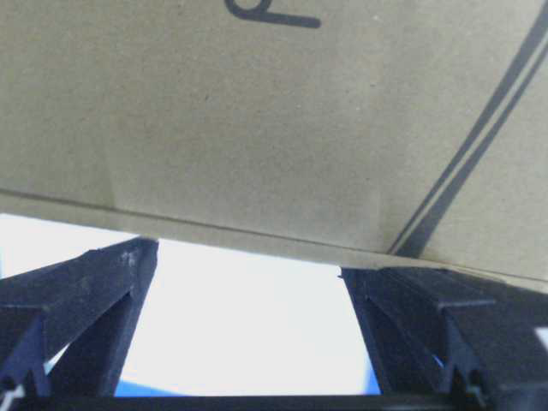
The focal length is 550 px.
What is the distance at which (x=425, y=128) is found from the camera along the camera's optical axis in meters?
0.113

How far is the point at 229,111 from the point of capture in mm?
114

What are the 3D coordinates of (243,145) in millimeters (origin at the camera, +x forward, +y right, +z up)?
(116, -4, 12)

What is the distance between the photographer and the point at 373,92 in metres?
0.111

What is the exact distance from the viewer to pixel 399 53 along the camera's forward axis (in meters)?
0.108

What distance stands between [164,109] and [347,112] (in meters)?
0.038

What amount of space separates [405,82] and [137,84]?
55 millimetres

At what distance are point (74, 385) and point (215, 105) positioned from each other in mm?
66

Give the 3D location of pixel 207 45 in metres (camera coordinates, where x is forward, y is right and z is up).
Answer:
(0.109, -0.011, 0.031)

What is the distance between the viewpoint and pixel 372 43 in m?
0.108

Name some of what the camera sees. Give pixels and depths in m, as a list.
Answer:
- box [258, 112]: 0.114 m

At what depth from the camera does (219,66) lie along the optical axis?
0.363 feet

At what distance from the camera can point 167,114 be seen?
0.376ft

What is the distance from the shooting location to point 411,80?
0.110 m
